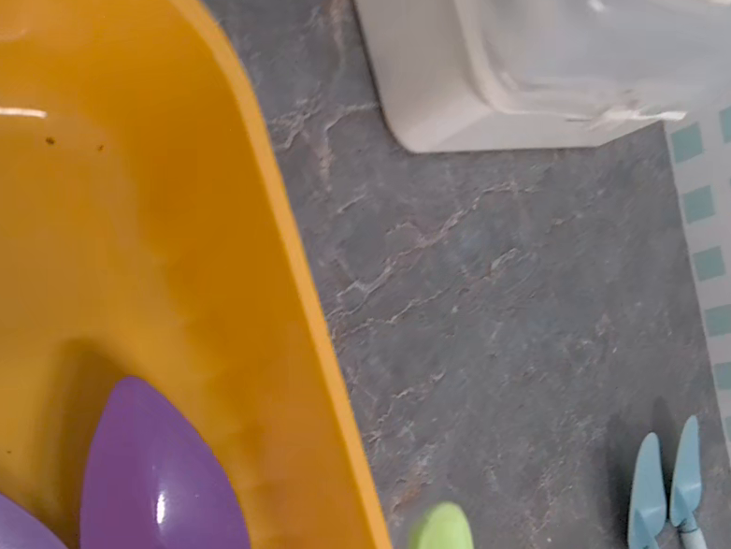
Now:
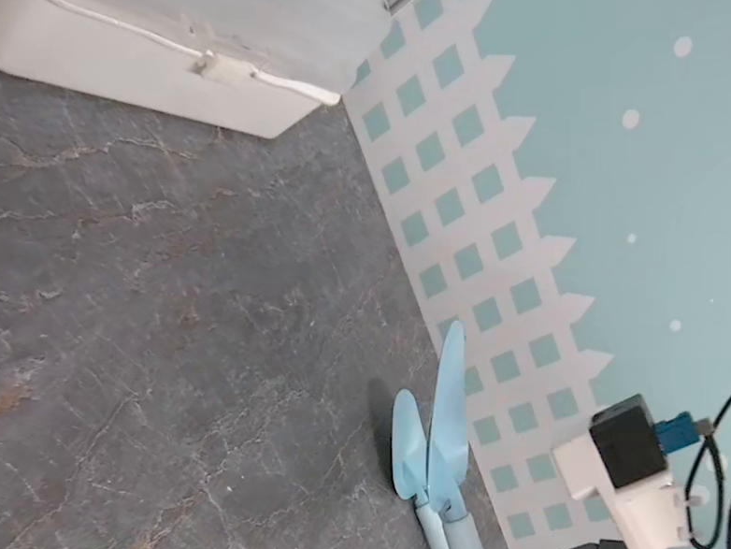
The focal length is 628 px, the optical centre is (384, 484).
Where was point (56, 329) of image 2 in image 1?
[442, 411]
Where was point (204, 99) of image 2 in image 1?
[563, 136]
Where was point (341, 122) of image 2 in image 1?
hidden
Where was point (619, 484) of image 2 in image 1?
moved
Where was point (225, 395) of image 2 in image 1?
[550, 445]
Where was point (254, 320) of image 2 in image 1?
[573, 359]
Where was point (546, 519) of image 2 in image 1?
out of view
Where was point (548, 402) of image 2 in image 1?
out of view
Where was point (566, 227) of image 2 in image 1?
out of view
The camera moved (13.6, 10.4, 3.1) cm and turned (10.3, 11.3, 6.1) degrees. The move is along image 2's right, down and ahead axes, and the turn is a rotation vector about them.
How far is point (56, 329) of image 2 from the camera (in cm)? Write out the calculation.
Same point in image 1: (442, 411)
Lens distortion: small, but non-square pixels can throw off triangulation
Depth ≈ 33.7 cm
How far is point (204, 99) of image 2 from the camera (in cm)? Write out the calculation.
Same point in image 1: (563, 136)
Lens distortion: small, but non-square pixels can throw off triangulation
Depth ≈ 43.9 cm
